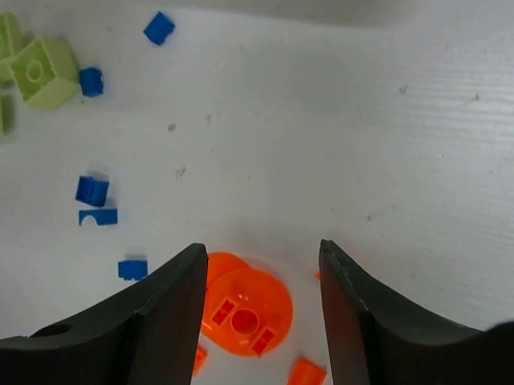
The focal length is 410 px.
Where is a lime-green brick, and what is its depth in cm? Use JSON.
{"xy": [44, 69], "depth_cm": 24.5}
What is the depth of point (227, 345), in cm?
21.3
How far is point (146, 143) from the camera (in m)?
0.247
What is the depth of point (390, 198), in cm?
19.9
